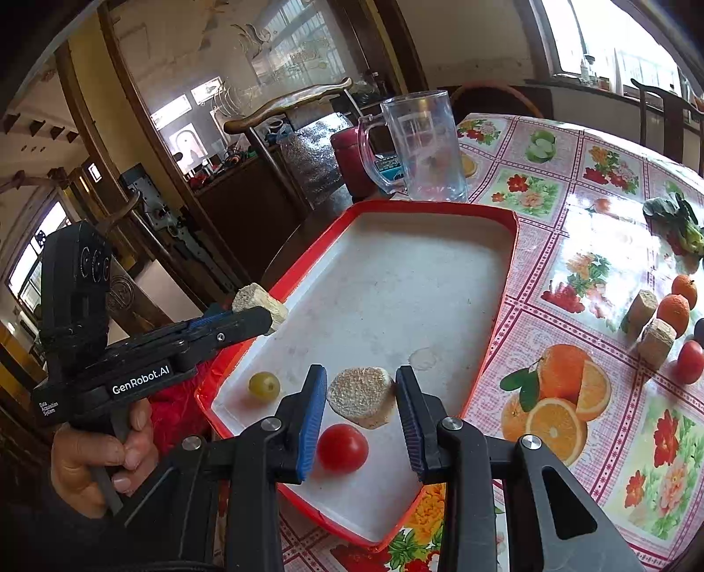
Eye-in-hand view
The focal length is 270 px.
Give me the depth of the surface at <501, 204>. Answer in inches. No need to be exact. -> approximately 12 inches
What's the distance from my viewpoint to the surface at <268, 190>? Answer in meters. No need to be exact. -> approximately 1.07 meters
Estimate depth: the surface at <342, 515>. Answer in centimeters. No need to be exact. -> approximately 13 centimeters
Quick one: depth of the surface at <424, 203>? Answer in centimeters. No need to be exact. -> approximately 29 centimeters
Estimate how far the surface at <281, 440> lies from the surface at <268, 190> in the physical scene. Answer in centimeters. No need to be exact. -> approximately 119 centimeters
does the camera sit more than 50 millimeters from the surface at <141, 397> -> yep
